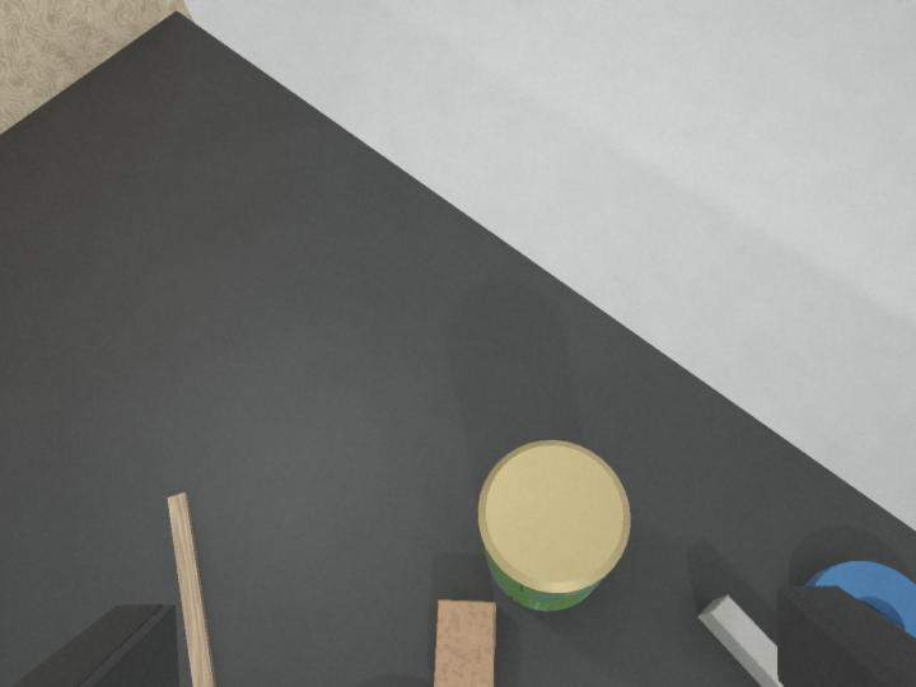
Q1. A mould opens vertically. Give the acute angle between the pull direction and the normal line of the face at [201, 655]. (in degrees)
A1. 2°.

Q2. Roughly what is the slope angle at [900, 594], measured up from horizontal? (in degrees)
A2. 0°.

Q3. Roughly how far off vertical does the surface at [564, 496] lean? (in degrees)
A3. 90°.

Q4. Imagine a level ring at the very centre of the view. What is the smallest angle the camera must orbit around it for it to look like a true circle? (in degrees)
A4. 26°.

